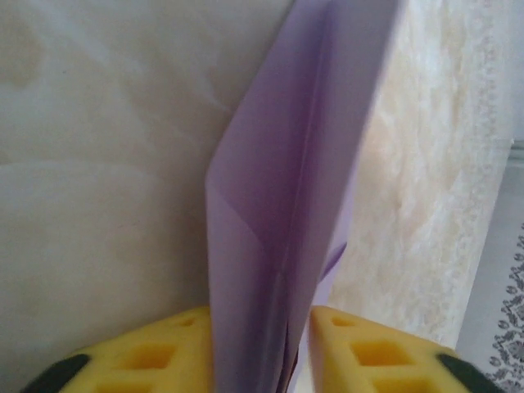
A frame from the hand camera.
Which horizontal and vertical shift centers the end effector on the plane at column 286, row 180? Measure in mm.
right 8 millimetres, then up 30 millimetres
Would the gripper still be short of the plane at column 286, row 180 after advancing 85 millimetres in the direction it points?
no
